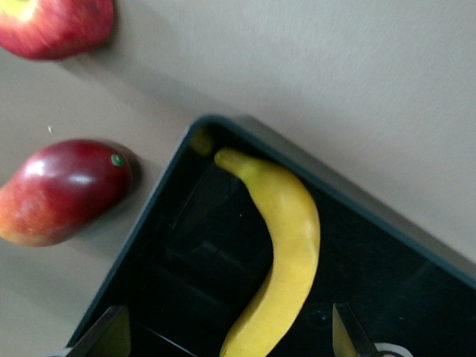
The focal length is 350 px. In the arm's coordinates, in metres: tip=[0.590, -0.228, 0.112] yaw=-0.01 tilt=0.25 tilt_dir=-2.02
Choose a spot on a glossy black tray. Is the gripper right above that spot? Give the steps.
Glossy black tray: pixel (413, 276)
Going straight down, the gripper lands at: (258, 213)
Error right in the image: about 0.126 m
Error up in the image: about -0.051 m
Image right, in the arm's axes = (cos(yaw), sin(yaw)) = (cos(-0.01), sin(-0.01)) = (1.000, -0.010)
Image up, in the arm's axes = (-sin(yaw), cos(yaw)) = (0.010, 1.000)
Move = error right * image right + error up * image up = 0.126 * (1.000, -0.010) + (-0.051) * (0.010, 1.000) = (0.125, -0.052) m
Target = tip + move = (0.590, -0.228) + (0.125, -0.052) = (0.715, -0.280) m
Distance to move = sqrt(0.125^2 + (-0.052)^2) = 0.135 m
Lined up (within 0.02 m)? 0.135 >= 0.02, so no
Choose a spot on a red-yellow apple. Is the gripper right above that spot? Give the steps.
Red-yellow apple: pixel (42, 8)
Going straight down, the gripper lands at: (258, 213)
Error right in the image: about -0.117 m
Error up in the image: about 0.145 m
Image right, in the arm's axes = (cos(yaw), sin(yaw)) = (cos(-0.01), sin(-0.01)) = (1.000, -0.010)
Image up, in the arm's axes = (-sin(yaw), cos(yaw)) = (0.010, 1.000)
Move = error right * image right + error up * image up = -0.117 * (1.000, -0.010) + 0.145 * (0.010, 1.000) = (-0.116, 0.146) m
Target = tip + move = (0.590, -0.228) + (-0.116, 0.146) = (0.474, -0.082) m
Distance to move = sqrt((-0.116)^2 + 0.146^2) = 0.186 m
Lined up (within 0.02 m)? 0.186 >= 0.02, so no
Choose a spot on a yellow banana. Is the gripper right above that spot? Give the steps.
Yellow banana: pixel (279, 259)
Going straight down, the gripper lands at: (258, 213)
Error right in the image: about 0.019 m
Error up in the image: about -0.012 m
Image right, in the arm's axes = (cos(yaw), sin(yaw)) = (cos(-0.01), sin(-0.01)) = (1.000, -0.010)
Image up, in the arm's axes = (-sin(yaw), cos(yaw)) = (0.010, 1.000)
Move = error right * image right + error up * image up = 0.019 * (1.000, -0.010) + (-0.012) * (0.010, 1.000) = (0.019, -0.012) m
Target = tip + move = (0.590, -0.228) + (0.019, -0.012) = (0.609, -0.240) m
Distance to move = sqrt(0.019^2 + (-0.012)^2) = 0.022 m
Lined up (within 0.02 m)? 0.022 >= 0.02, so no
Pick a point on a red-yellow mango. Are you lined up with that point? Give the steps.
Red-yellow mango: pixel (60, 191)
Going straight down, the gripper lands at: (258, 213)
Error right in the image: about -0.126 m
Error up in the image: about 0.035 m
Image right, in the arm's axes = (cos(yaw), sin(yaw)) = (cos(-0.01), sin(-0.01)) = (1.000, -0.010)
Image up, in the arm's axes = (-sin(yaw), cos(yaw)) = (0.010, 1.000)
Move = error right * image right + error up * image up = -0.126 * (1.000, -0.010) + 0.035 * (0.010, 1.000) = (-0.126, 0.036) m
Target = tip + move = (0.590, -0.228) + (-0.126, 0.036) = (0.464, -0.192) m
Distance to move = sqrt((-0.126)^2 + 0.036^2) = 0.131 m
Lined up (within 0.02 m)? 0.131 >= 0.02, so no
